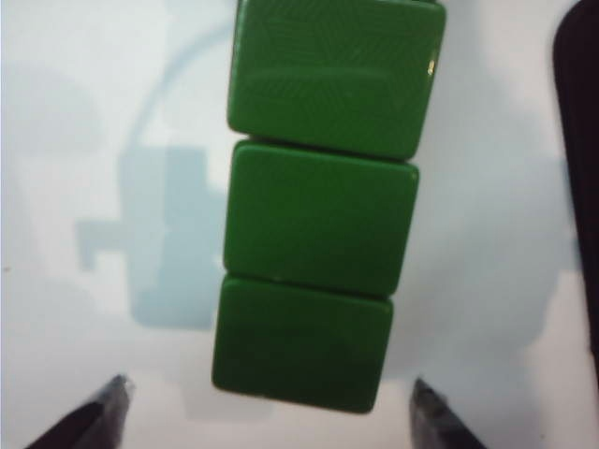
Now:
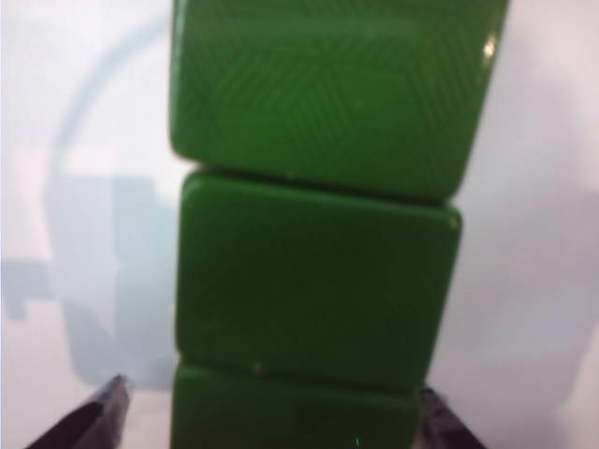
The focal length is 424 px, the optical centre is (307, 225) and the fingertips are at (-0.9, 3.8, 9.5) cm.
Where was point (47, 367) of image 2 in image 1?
[109, 311]
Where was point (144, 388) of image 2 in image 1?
[185, 329]
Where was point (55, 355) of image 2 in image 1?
[117, 301]
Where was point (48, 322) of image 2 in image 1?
[113, 272]
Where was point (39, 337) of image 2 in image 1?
[105, 285]
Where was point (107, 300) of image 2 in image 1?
[157, 258]
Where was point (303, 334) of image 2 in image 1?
[311, 253]
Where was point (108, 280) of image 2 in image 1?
[158, 242]
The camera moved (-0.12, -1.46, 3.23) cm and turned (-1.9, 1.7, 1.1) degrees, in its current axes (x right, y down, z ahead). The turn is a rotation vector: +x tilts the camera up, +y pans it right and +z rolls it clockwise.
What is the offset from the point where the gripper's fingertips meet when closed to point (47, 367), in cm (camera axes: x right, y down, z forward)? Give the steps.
Match in image 1: (109, 311)
Lens distortion: small
Corrected for the turn = (109, 311) rotated by (1.9, -1.7, -1.1) degrees = (96, 302)
Parallax in y = 302 - 367 = -65 px
Pixels from centre = 302 - 225 = 77 px
Depth = (focal length * move down - pixels from centre * move ahead) / parallax = (424 * (-1.46) - 77 * 3.23) / (-65) = (-619.04 - 248.71) / (-65) = -867.75 / (-65) = 13.3 cm
Right of the camera = (x - centre x) * depth / focal length = (47 - 307) * 13.3 / 424 = -8.2 cm
Down from the camera = (y - centre y) * depth / focal length = (367 - 225) * 13.3 / 424 = 4.5 cm
From the fingertips = (right, down, depth) - fingertips = (-8.2, 4.5, 13.3) - (-0.9, 3.8, 9.5) = (-7.3, 0.7, 3.8) cm
If I closed now, would that point be between the fingertips? no
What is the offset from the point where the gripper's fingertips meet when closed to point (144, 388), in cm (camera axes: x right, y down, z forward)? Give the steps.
Match in image 1: (185, 329)
Lens distortion: small
Corrected for the turn = (185, 329) rotated by (1.9, -1.7, -1.1) degrees = (174, 318)
Parallax in y = 318 - 388 = -70 px
Pixels from centre = 318 - 225 = 93 px
Depth = (focal length * move down - pixels from centre * move ahead) / parallax = (424 * (-1.46) - 93 * 3.23) / (-70) = (-619.04 - 300.39) / (-70) = -919.43 / (-70) = 13.1 cm
Right of the camera = (x - centre x) * depth / focal length = (144 - 307) * 13.1 / 424 = -5.0 cm
Down from the camera = (y - centre y) * depth / focal length = (388 - 225) * 13.1 / 424 = 5.0 cm
From the fingertips = (right, down, depth) - fingertips = (-5.0, 5.0, 13.1) - (-0.9, 3.8, 9.5) = (-4.1, 1.2, 3.6) cm
If I closed now, would that point be between the fingertips? no
